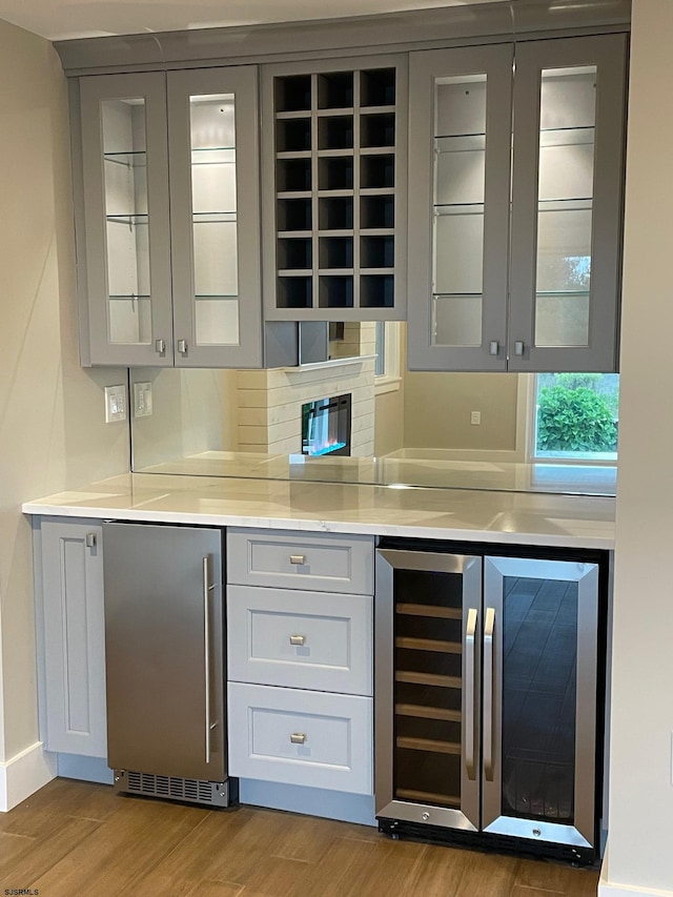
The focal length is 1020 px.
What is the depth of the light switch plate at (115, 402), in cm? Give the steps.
Edges: (115, 385), (117, 422)
Real size ≈ 13.4 cm
Apparent size = √((117 - 115)² + (422 - 385)²) = 37 px
Depth = focal length × real size / apparent size = 1020 × 13.4 / 37 = 369.4 cm
